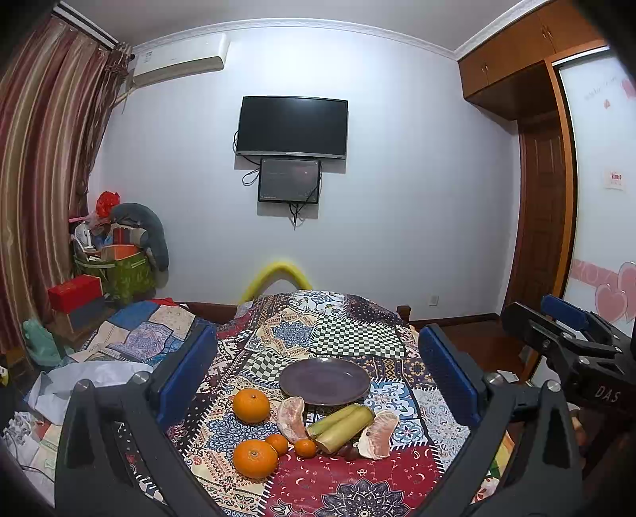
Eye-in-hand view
Prompt: What distance is point (180, 257) from the camera at?
Response: 163 centimeters

Prompt: Distance between the patchwork tablecloth at (337, 338) and the dark purple plate at (324, 381) please
Response: 22 centimeters

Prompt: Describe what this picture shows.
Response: Between the dark gripper jaws is a patchwork cloth holding a dark plate, oranges and other food-like items, in a room with a wall-mounted screen, an air conditioner and striped curtains.

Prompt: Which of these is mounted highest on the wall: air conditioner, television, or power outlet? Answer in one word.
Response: Air-conditioner

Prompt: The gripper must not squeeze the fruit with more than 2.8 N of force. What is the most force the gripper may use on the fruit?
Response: The gripper may use at most 2.8 N of force on the fruit.

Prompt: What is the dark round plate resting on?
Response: The plate is resting on a patterned patchwork cloth.

Prompt: How much further from the lens than the dark purple plate at (324, 381) is point (125, 192)?
Response: 98 centimeters

Prompt: closer to camera: the patchwork tablecloth at (337, 338) or point (330, 434)?
Response: point (330, 434)

